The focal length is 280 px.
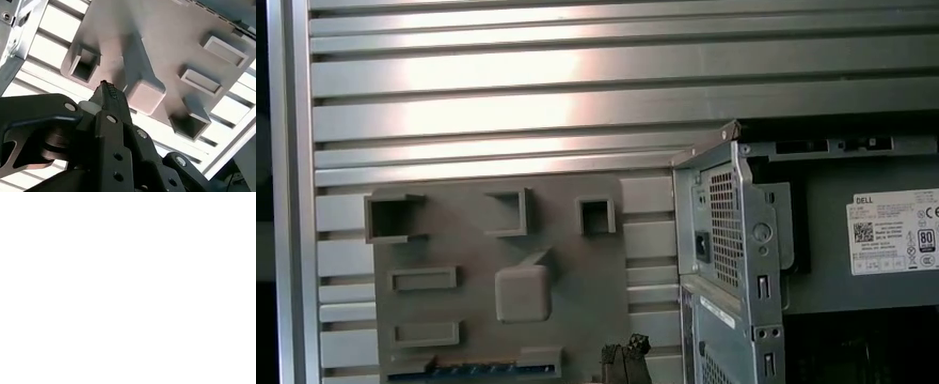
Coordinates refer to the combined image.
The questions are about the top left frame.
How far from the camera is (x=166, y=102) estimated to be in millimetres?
402

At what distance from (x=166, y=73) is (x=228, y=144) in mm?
167

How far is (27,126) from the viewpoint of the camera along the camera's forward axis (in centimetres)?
9.4

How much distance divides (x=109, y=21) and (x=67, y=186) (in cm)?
28.7

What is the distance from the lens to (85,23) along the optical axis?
0.341 metres

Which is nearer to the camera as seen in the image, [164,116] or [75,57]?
[75,57]

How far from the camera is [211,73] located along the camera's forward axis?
385 mm

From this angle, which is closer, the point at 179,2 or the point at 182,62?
the point at 179,2

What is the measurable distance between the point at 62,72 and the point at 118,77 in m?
0.076

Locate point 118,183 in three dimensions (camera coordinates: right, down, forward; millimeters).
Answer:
(-3, 26, 82)

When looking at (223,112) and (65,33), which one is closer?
(65,33)

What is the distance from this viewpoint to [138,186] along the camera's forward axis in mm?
105

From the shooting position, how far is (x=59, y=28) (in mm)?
347

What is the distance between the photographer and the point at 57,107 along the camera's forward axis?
0.110 meters

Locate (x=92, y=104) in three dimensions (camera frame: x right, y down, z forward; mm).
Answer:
(-18, 4, 141)

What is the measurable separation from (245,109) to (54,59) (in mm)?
281

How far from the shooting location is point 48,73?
37.3 centimetres
